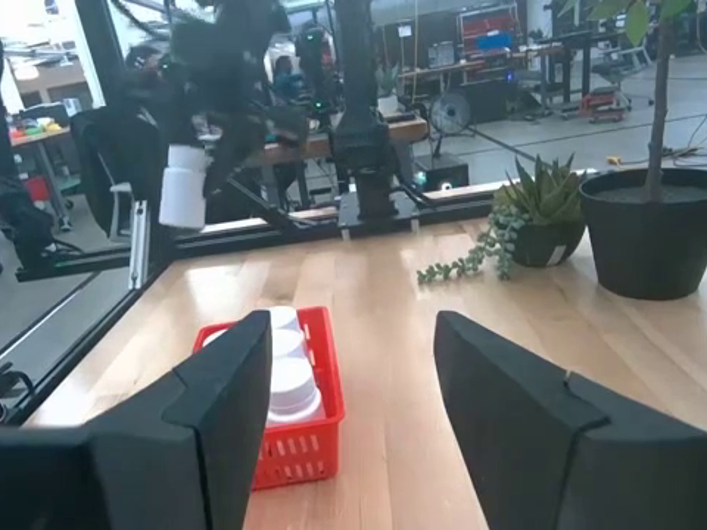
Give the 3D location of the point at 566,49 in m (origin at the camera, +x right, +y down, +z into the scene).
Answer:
(1.695, -1.730, 3.978)

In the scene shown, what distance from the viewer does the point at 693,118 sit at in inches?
138.06

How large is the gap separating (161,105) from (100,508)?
428 mm

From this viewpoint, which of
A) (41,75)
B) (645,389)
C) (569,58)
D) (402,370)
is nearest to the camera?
(645,389)

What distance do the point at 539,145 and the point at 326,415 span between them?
3.492 meters

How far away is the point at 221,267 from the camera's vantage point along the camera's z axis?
0.710 metres

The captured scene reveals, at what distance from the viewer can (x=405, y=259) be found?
0.636 m

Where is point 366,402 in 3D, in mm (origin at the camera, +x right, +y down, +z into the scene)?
(9, 108, 378)

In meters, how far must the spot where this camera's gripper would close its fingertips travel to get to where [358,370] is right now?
0.318

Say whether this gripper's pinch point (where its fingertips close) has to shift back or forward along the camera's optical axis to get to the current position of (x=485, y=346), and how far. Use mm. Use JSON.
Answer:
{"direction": "back", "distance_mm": 24}

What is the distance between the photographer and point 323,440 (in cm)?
28.2

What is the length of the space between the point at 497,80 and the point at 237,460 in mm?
4251

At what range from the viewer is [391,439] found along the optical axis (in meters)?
0.337

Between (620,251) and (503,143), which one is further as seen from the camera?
(503,143)

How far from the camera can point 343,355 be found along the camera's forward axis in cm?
44.5

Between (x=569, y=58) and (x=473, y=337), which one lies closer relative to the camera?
(x=473, y=337)

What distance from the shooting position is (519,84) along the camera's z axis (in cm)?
395.5

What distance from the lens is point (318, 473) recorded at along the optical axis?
11.70 inches

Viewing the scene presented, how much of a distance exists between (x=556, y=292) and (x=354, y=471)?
0.299m

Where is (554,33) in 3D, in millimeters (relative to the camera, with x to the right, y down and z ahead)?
(1575, -1830, 3906)

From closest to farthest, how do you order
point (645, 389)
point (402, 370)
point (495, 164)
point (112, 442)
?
point (112, 442) < point (645, 389) < point (402, 370) < point (495, 164)

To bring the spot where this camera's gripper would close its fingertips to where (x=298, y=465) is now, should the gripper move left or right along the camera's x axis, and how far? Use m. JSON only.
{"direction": "left", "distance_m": 0.034}

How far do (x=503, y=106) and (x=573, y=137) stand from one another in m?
0.674

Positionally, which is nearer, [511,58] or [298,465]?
[298,465]

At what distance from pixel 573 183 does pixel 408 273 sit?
0.671ft

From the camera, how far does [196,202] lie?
0.422 meters

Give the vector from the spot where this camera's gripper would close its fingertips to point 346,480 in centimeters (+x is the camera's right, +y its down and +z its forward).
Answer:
(-0.5, 12.0, 19.7)
